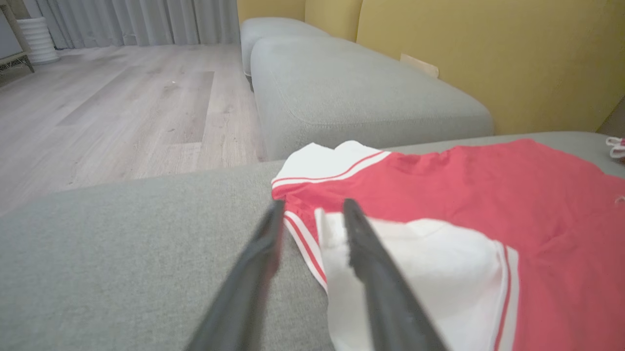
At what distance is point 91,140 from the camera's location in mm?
1034

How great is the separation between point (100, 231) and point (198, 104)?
4.550 feet

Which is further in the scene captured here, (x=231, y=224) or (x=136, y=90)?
(x=136, y=90)

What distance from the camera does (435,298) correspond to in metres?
0.144

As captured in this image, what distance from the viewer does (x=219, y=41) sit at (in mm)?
3046

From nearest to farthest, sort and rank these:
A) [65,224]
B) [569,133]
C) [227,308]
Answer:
[227,308] → [65,224] → [569,133]

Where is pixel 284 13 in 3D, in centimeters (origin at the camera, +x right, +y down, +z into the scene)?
(-26.6, -166.0, 225.2)

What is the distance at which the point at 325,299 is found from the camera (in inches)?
6.12

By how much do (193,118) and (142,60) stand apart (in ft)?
5.300

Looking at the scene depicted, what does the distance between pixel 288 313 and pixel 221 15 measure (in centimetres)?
367.5

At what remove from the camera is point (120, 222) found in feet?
0.683

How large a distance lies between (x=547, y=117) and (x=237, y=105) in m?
1.363

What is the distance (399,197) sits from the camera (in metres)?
0.233

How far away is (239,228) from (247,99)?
1.457 meters

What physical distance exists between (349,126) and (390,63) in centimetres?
51.2

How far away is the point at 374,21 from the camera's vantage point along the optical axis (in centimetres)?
117.6

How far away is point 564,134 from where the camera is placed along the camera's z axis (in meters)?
0.432

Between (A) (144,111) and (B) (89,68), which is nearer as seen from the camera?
(A) (144,111)

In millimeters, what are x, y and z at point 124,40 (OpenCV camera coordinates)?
(-2252, -1751, 2747)

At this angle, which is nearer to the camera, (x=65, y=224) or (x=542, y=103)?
(x=65, y=224)

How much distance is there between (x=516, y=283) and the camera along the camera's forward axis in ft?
0.496

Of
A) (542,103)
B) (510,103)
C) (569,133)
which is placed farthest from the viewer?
(510,103)

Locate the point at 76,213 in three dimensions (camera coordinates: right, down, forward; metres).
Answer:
(-0.225, 0.027, 0.219)
